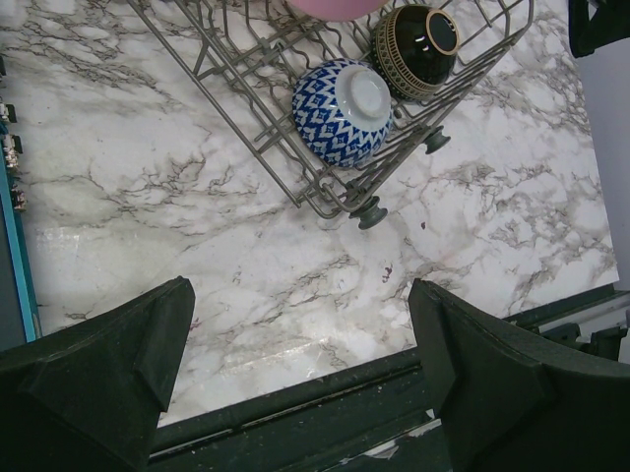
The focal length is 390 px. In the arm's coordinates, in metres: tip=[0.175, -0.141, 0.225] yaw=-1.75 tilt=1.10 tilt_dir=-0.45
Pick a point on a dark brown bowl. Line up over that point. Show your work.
Dark brown bowl: pixel (416, 38)
Where the gripper would land: (193, 297)
Error right in the image ≈ 0.212 m
Error up in the image ≈ 0.284 m
Image right, in the arm's axes = (cos(yaw), sin(yaw)) = (cos(-1.75), sin(-1.75)) = (-0.178, -0.984)
Image up, in the arm's axes = (-sin(yaw), cos(yaw)) = (0.984, -0.178)
Move = error right × image right + error up × image up = 0.212 × (-0.178, -0.984) + 0.284 × (0.984, -0.178) = (0.242, -0.259) m
New position = tip + move = (0.175, -0.141) + (0.242, -0.259) = (0.417, -0.400) m
Distance to move = √(0.242² + (-0.259)²) = 0.354 m
Lined up before moving (within 0.02 m)? 0.354 ≥ 0.02, so no
